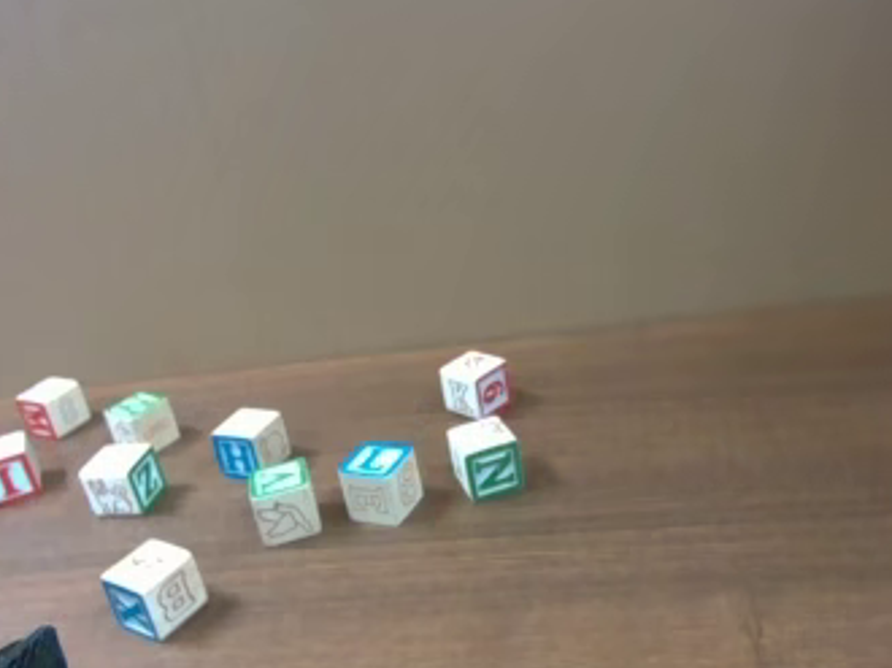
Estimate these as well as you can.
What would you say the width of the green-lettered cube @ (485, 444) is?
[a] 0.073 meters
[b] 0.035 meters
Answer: [b] 0.035 meters
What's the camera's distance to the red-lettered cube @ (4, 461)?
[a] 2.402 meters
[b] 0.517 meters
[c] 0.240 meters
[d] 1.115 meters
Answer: [b] 0.517 meters
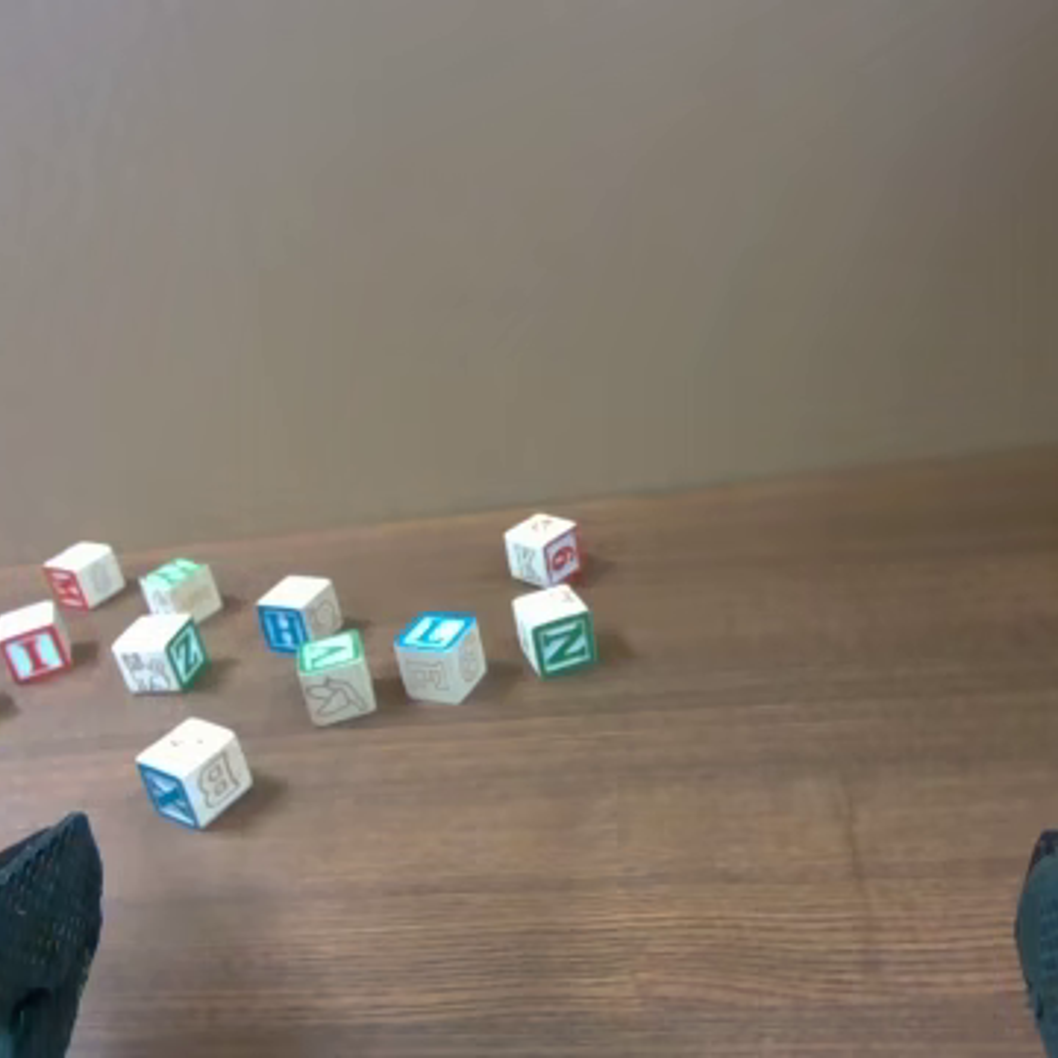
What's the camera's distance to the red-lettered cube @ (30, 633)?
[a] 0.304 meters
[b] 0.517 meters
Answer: [b] 0.517 meters
